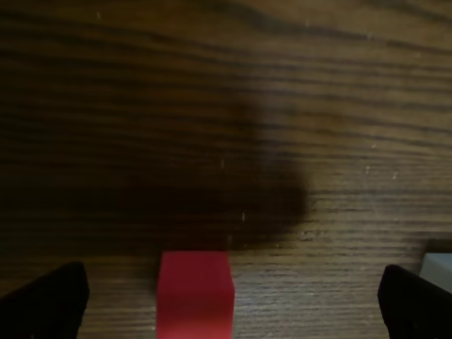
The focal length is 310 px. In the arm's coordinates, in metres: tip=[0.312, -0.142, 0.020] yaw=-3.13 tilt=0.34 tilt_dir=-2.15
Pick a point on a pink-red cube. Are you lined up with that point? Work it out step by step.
Pink-red cube: pixel (196, 292)
Going straight down, the gripper lands at: (223, 251)
Gap right in the image ≈ -0.011 m
Gap up in the image ≈ -0.005 m
Image right, in the arm's axes = (cos(yaw), sin(yaw)) = (cos(-3.13), sin(-3.13)) = (-1.000, -0.012)
Image up, in the arm's axes = (-sin(yaw), cos(yaw)) = (0.012, -1.000)
Move = gap right × image right + gap up × image up = -0.011 × (-1.000, -0.012) + (-0.005) × (0.012, -1.000) = (0.011, 0.005) m
Goal = tip + move = (0.312, -0.142) + (0.011, 0.005) = (0.323, -0.137) m
Distance to move = √(0.011² + 0.005²) = 0.012 m
Lined up (within 0.02 m)? 0.012 < 0.02, so yes
